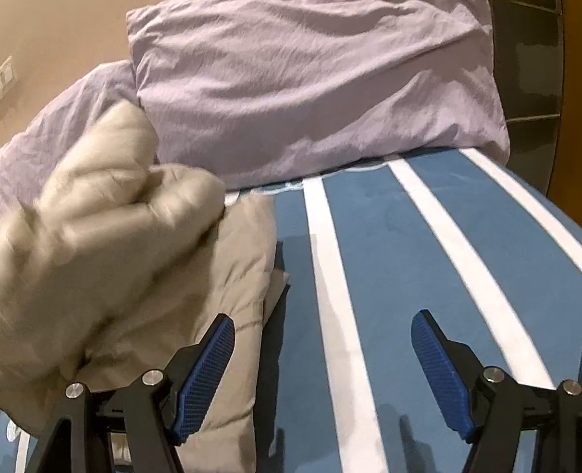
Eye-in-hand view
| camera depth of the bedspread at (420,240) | 29 centimetres |
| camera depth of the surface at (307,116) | 40 centimetres |
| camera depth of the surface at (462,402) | 6 centimetres |
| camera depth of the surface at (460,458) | 12 centimetres |
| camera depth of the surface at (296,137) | 42 centimetres |
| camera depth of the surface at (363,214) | 35 centimetres |
